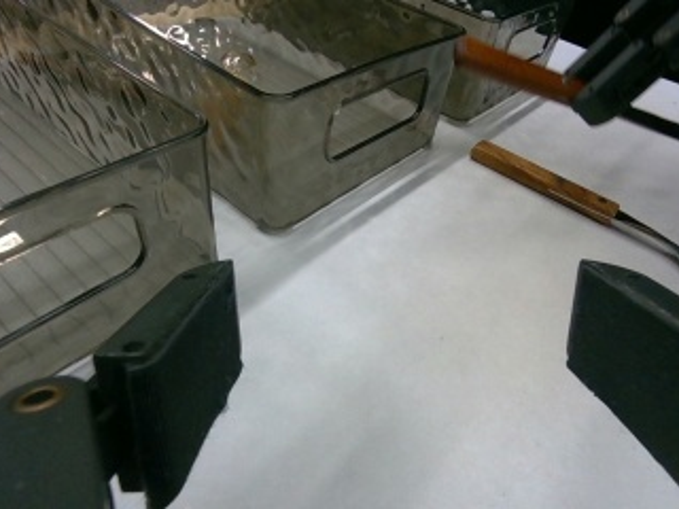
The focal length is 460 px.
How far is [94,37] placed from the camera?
0.26 metres

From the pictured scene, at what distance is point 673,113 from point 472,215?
0.28m

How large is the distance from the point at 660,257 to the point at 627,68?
113 millimetres

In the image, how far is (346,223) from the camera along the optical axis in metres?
0.25

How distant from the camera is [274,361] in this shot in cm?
18.8

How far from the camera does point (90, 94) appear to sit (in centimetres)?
22.2

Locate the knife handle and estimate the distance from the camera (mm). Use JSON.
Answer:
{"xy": [512, 71], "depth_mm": 229}

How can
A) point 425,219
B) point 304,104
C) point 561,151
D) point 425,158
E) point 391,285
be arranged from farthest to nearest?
point 561,151, point 425,158, point 425,219, point 391,285, point 304,104

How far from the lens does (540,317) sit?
0.713ft

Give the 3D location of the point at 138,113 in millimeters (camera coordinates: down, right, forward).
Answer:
(-60, -84, 199)

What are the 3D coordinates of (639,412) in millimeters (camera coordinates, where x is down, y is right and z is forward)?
(28, 53, 78)

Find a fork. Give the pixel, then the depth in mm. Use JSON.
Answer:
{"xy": [605, 213], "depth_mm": 266}

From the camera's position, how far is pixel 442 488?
0.16m

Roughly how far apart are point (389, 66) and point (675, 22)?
130 mm

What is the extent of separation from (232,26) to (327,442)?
378mm

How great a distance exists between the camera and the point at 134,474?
0.07 metres

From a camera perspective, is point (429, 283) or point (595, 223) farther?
point (595, 223)

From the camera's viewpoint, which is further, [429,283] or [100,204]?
[429,283]

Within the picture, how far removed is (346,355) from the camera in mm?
193
